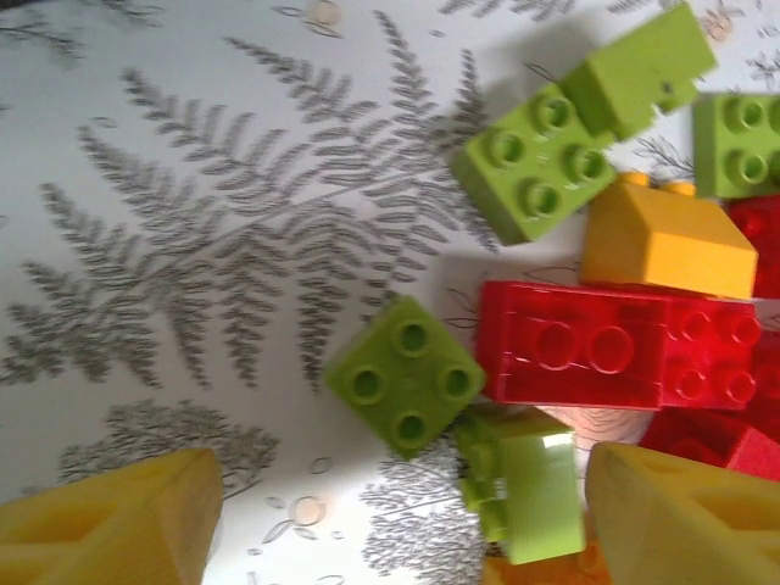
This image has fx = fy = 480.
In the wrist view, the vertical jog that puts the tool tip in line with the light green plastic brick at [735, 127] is 5.5 cm up.
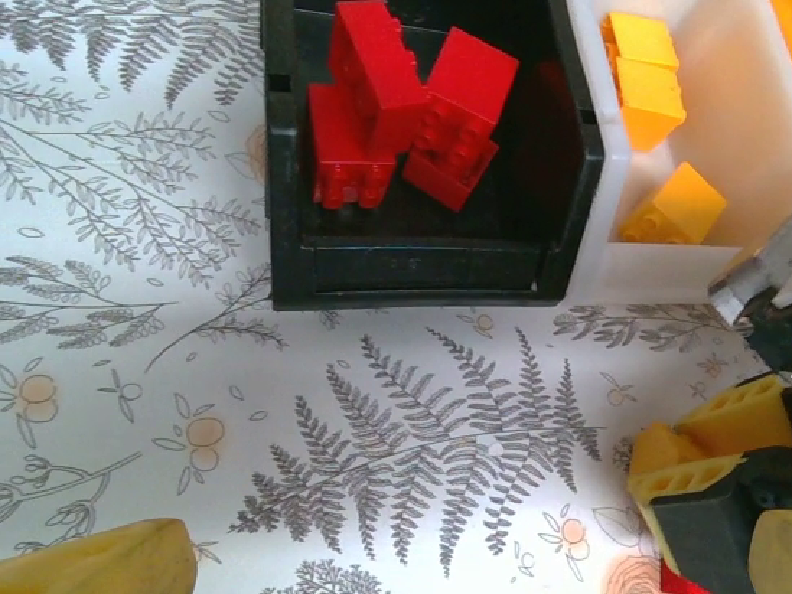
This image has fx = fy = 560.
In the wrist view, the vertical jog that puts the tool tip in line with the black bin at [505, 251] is 0.5 cm up.
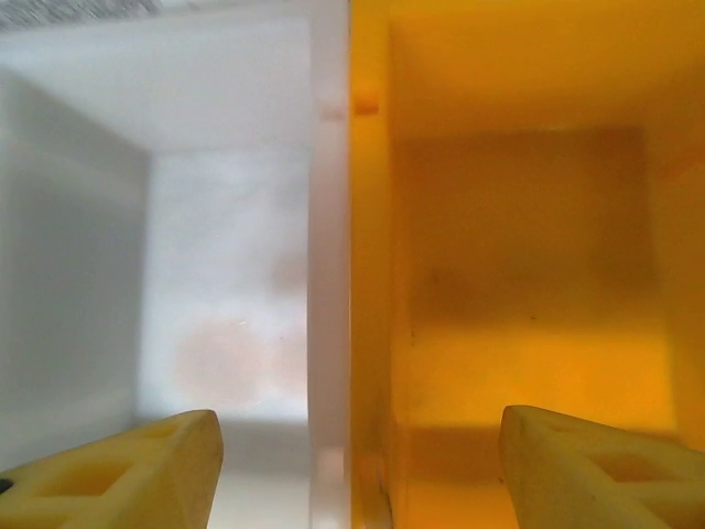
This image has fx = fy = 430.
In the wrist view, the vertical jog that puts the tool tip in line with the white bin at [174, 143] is 3.9 cm up.
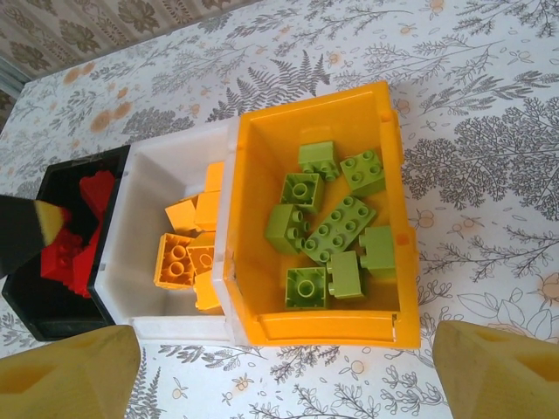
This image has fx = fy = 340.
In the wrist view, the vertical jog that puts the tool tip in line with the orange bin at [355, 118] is 2.3 cm up.
